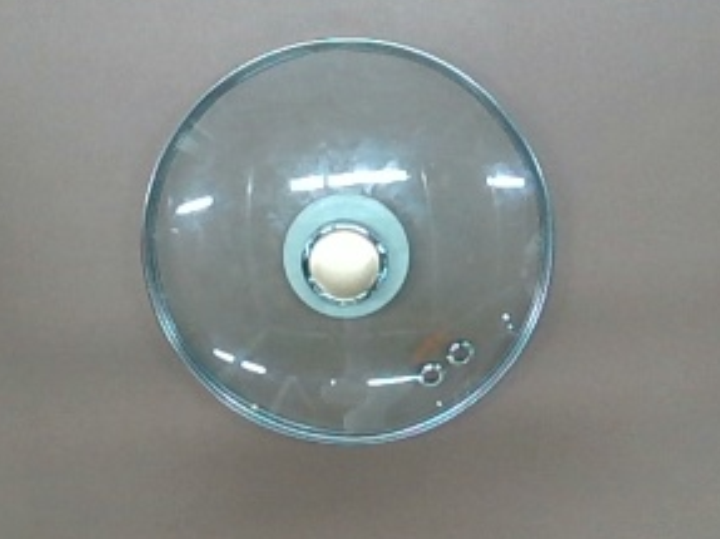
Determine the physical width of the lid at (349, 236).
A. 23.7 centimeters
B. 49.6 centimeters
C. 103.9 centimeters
A. 23.7 centimeters
